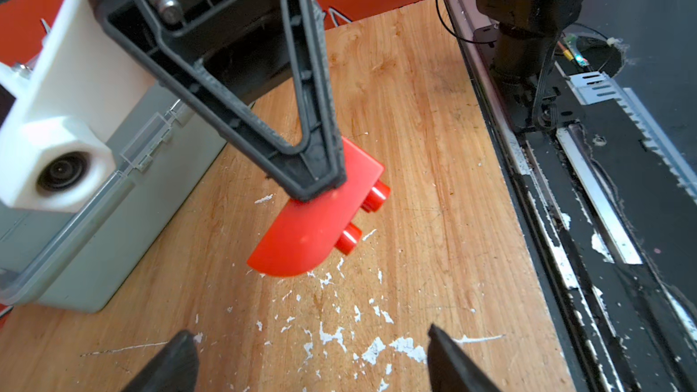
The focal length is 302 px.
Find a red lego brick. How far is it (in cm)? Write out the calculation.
Position in the image: (313, 228)
Edge pixels: (281, 277), (372, 157)
Apparent size = sqrt((372 - 281)**2 + (277 - 157)**2) = 151 px
Real size ~ 4.6 cm
Depth = focal length * real size / apparent size = 302 * 4.6 / 151 = 9.2 cm
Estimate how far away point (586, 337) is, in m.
0.233
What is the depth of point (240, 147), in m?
0.091
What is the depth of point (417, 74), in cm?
45.3
